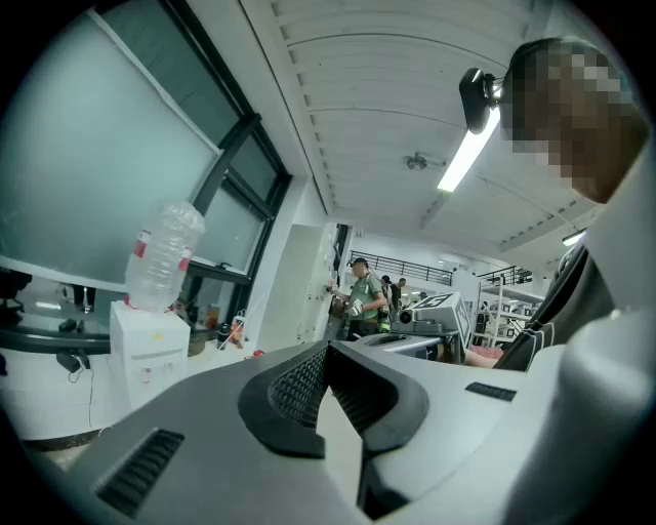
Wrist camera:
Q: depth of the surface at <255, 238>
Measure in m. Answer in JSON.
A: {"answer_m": 1.70}
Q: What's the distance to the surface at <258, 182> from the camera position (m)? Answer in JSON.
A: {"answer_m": 1.62}
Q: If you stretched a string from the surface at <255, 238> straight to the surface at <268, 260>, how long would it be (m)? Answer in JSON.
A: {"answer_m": 0.31}
